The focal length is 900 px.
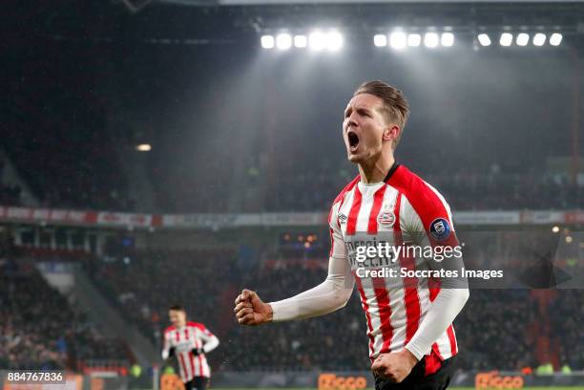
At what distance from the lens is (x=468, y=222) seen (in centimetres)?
2559

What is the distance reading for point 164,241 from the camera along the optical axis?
2741cm

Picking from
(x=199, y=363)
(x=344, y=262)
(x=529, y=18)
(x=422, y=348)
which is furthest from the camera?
(x=529, y=18)

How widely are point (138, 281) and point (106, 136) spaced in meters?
4.89

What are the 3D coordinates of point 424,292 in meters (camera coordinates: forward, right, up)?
(2.96, 0.43, -0.32)

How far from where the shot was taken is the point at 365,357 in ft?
73.2

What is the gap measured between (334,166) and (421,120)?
321cm

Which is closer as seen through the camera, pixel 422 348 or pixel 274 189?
pixel 422 348

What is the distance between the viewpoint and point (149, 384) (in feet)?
54.0

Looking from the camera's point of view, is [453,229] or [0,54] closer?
[453,229]

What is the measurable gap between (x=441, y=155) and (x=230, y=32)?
829 cm

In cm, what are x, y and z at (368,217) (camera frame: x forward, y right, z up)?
(306, 26, -8)

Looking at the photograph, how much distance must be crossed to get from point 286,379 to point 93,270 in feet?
30.1

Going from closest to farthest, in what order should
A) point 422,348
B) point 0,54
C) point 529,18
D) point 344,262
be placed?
point 422,348
point 344,262
point 529,18
point 0,54

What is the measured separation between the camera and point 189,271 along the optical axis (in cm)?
2570

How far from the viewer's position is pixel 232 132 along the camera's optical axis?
28.9 m

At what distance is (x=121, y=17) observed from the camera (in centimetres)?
2286

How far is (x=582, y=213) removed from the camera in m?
25.1

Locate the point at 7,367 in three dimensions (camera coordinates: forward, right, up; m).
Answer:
(20.44, -6.46, -3.91)

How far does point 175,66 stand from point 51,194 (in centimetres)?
507

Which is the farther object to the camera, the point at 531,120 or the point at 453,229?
the point at 531,120

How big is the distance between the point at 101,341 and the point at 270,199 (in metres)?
6.93

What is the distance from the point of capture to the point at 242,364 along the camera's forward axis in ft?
70.6
